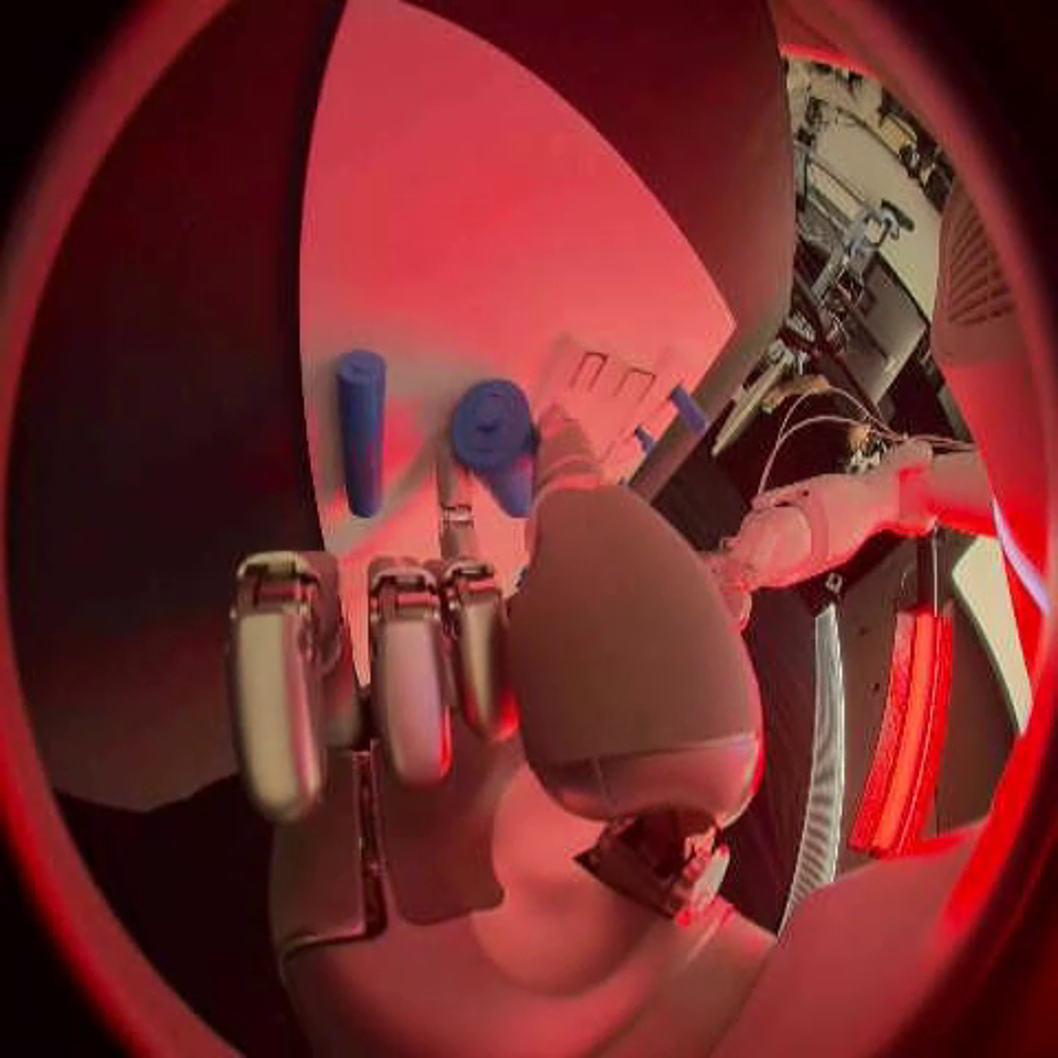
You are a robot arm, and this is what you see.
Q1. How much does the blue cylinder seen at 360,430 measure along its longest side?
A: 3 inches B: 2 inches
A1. B: 2 inches

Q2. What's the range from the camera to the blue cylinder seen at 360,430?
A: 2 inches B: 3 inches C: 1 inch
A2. B: 3 inches

